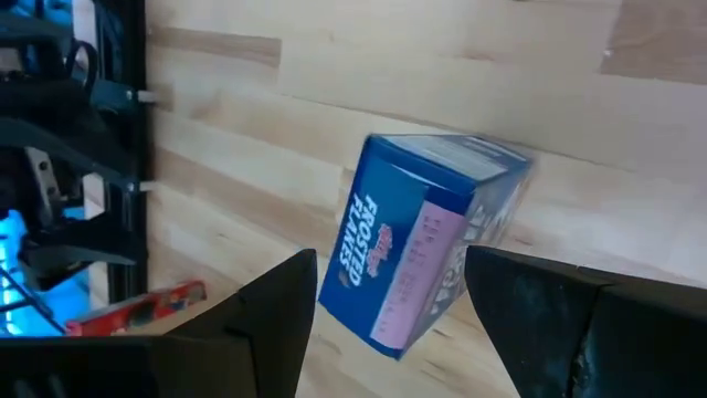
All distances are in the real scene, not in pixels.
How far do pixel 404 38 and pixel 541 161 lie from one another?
0.395 feet

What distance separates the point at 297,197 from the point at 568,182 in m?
0.210

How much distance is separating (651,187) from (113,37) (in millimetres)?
514

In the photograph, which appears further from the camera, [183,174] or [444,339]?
[183,174]

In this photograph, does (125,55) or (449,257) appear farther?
(125,55)

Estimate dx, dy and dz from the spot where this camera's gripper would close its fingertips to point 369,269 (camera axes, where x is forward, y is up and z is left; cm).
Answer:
(2.4, -0.6, 0.5)

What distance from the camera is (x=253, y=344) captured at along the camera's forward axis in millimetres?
62

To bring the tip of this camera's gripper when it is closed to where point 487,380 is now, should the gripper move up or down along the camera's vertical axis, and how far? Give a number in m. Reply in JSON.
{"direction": "down", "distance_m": 0.107}

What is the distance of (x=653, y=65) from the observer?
0.173 metres

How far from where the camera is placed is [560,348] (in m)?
0.063

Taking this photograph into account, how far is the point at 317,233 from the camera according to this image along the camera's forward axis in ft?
1.034

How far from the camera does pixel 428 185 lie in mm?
117

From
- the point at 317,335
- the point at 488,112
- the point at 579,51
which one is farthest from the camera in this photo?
the point at 317,335

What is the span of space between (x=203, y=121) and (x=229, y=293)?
19.1 centimetres

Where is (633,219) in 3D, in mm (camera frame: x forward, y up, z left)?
(187, -9, -147)

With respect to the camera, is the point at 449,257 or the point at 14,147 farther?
the point at 14,147

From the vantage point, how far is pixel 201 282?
427 mm

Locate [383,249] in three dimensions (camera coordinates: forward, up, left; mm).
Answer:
(129, -17, -10)

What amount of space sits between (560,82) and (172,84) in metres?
0.380

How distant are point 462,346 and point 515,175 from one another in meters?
0.145

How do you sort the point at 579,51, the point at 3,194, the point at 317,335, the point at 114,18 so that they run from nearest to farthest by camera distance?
1. the point at 579,51
2. the point at 3,194
3. the point at 317,335
4. the point at 114,18

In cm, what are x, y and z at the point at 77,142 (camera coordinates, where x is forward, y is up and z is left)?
(22.6, 3.8, 17.8)

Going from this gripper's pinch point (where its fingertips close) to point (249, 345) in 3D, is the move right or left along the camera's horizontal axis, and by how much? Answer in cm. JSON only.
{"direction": "left", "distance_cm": 2.8}

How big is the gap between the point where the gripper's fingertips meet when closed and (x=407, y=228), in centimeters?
1.8

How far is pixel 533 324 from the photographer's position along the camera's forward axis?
0.071 m

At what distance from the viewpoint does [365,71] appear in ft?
0.860

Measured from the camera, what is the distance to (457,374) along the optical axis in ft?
0.860
